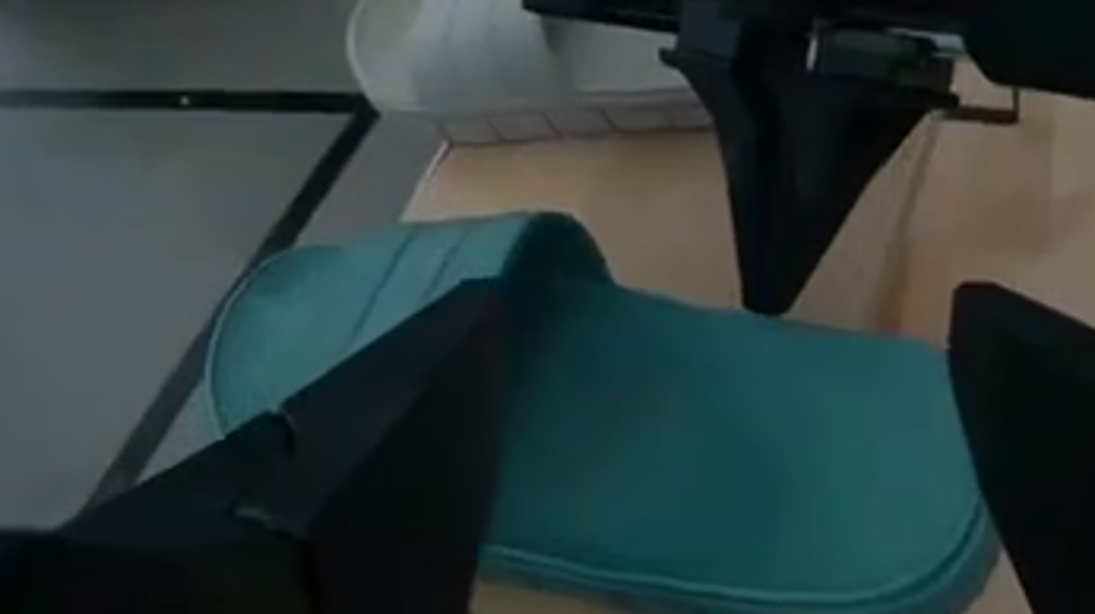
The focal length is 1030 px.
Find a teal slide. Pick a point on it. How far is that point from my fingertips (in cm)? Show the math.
Where the fingertips would meet: at (731, 336), depth ≈ 11.0 cm
Teal slide: at (738, 495), depth ≈ 27.3 cm
Ahead = object depth - fingertip depth = 27.3 - 11.0 = 16.3 cm
Right of the fingertips ≈ 1.7 cm
Down from the fingertips ≈ 7.1 cm
Distance = √(ahead² + right² + down²) = √(16.3² + 1.7² + 7.1²) = 17.9 cm
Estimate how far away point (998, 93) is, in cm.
59.8
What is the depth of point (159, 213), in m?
2.17
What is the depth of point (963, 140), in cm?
57.9
